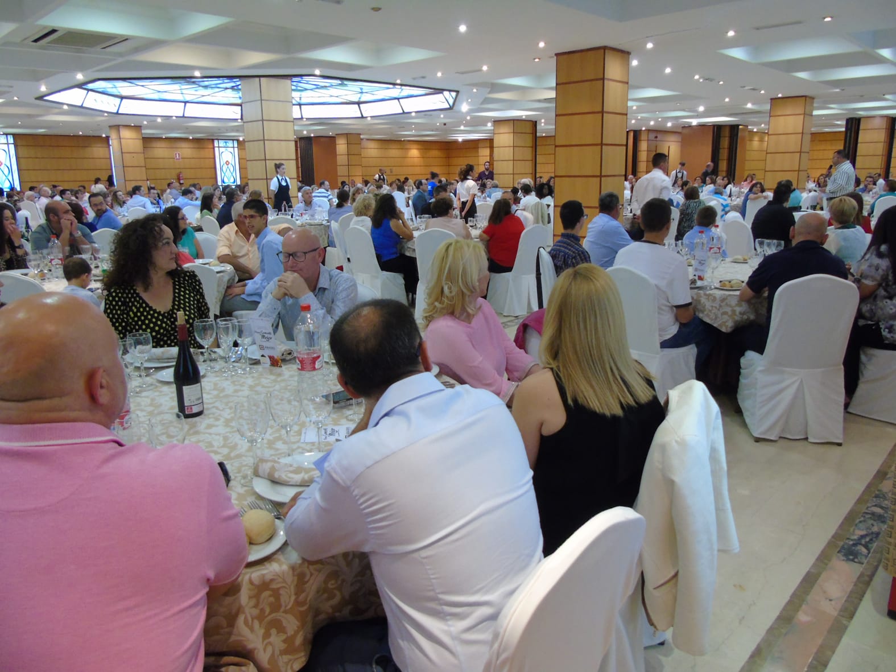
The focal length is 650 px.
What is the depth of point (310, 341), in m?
2.131
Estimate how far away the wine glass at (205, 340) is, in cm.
258.0
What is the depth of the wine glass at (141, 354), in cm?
234.9
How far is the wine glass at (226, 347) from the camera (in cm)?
255.7
